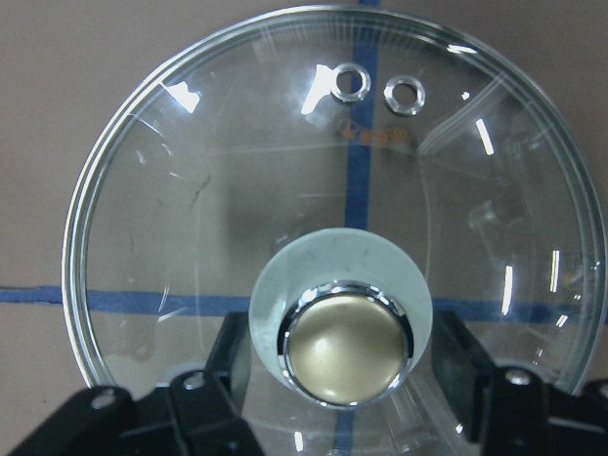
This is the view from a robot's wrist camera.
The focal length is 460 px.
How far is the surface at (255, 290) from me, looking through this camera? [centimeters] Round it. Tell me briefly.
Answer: The estimated depth of the surface at (255, 290) from the camera is 17 centimeters.
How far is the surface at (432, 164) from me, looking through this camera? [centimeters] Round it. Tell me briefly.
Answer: The estimated depth of the surface at (432, 164) from the camera is 20 centimeters.
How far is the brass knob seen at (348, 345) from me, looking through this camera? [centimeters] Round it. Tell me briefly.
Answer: The estimated depth of the brass knob seen at (348, 345) from the camera is 14 centimeters.
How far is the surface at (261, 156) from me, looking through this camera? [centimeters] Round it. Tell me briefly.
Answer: The estimated depth of the surface at (261, 156) from the camera is 20 centimeters.
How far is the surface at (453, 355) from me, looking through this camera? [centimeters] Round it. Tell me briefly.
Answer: The estimated depth of the surface at (453, 355) from the camera is 13 centimeters.
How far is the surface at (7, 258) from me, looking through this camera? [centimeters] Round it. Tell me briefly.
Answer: The estimated depth of the surface at (7, 258) from the camera is 21 centimeters.
